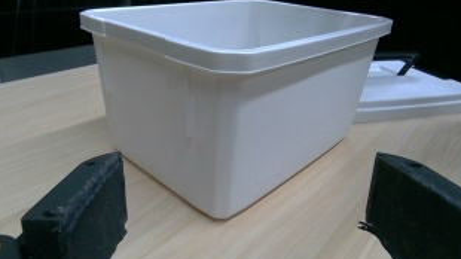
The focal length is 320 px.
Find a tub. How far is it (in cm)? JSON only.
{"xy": [229, 104], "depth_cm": 19.7}
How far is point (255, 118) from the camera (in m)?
0.21
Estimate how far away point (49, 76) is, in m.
0.51
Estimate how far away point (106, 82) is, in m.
0.29
